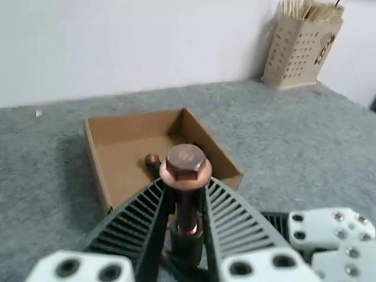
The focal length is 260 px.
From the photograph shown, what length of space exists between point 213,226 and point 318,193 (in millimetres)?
343

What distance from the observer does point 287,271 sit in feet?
0.23

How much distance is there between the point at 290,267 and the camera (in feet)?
0.24

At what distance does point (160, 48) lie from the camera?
1.703ft

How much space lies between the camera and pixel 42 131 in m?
0.40

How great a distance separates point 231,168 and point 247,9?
16.30 inches

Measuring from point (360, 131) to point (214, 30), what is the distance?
37.4 centimetres

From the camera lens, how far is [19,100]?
43.6 centimetres

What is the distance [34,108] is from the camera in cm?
44.3

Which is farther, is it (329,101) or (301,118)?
(329,101)

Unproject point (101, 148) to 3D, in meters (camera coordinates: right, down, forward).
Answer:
(-0.125, 0.012, 0.381)

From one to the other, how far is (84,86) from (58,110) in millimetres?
65

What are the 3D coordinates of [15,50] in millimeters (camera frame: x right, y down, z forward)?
(-255, -134, 391)

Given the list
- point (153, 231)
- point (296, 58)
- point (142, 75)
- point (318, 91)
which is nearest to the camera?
point (153, 231)

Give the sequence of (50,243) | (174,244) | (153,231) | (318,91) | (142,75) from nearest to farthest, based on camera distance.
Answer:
(153,231) → (174,244) → (50,243) → (142,75) → (318,91)

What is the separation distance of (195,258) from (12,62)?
0.41 metres

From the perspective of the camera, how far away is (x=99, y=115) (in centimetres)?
45.7

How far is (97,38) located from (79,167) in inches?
8.92

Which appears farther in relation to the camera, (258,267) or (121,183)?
(121,183)

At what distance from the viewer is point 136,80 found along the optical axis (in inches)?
20.89

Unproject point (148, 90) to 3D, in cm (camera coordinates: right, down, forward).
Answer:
(-8.5, -10.6, 55.9)

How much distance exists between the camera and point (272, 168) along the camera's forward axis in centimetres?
41.2

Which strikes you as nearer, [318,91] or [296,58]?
[296,58]
